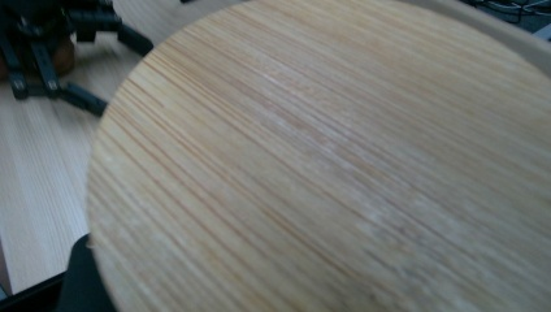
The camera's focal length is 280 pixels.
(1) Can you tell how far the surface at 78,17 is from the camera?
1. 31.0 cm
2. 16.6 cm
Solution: 1
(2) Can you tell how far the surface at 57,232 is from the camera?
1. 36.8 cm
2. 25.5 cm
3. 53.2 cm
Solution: 2
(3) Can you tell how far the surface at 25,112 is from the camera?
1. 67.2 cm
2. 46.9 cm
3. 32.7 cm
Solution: 3
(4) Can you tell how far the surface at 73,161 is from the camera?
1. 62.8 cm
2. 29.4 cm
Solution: 2
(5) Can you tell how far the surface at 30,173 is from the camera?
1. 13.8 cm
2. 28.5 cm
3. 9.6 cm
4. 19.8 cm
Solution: 2
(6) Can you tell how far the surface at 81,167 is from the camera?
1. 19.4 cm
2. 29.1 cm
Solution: 2
